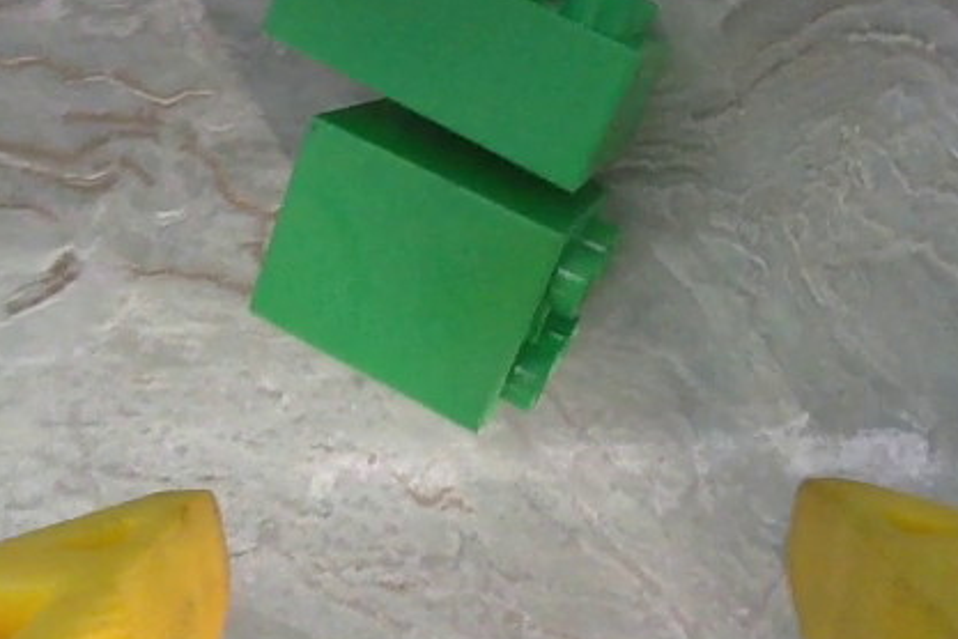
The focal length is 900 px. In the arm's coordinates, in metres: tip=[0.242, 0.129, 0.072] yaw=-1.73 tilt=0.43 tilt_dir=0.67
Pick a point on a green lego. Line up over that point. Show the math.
Green lego: pixel (428, 263)
Going straight down, the gripper lands at: (620, 351)
Gap right in the picture ≈ -0.020 m
Gap up in the picture ≈ 0.021 m
Picture right, in the arm's axes = (cos(yaw), sin(yaw)) = (cos(-1.73), sin(-1.73)) = (-0.159, -0.987)
Picture up, in the arm's axes = (-sin(yaw), cos(yaw)) = (0.987, -0.159)
Move = gap right · picture right + gap up · picture up = -0.020 · (-0.159, -0.987) + 0.021 · (0.987, -0.159) = (0.024, 0.016) m
Target = tip + move = (0.242, 0.129) + (0.024, 0.016) = (0.266, 0.145) m
Length of the move = √(0.024² + 0.016²) = 0.029 m
Lined up before the move (within 0.02 m)? 0.029 ≥ 0.02, so no
